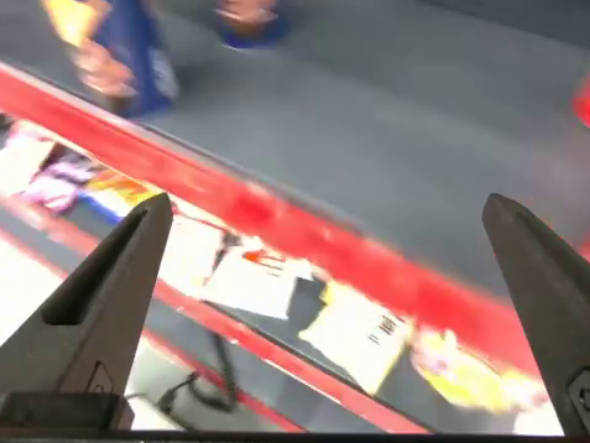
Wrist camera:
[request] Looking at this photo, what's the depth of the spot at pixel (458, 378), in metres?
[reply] 0.55
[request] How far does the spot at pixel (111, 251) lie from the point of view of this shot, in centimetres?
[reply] 9
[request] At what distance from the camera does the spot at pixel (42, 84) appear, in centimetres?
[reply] 34
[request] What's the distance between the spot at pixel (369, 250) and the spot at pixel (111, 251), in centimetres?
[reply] 19
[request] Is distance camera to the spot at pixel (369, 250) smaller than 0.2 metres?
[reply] Nope.
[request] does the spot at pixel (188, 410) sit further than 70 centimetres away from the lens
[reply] Yep.
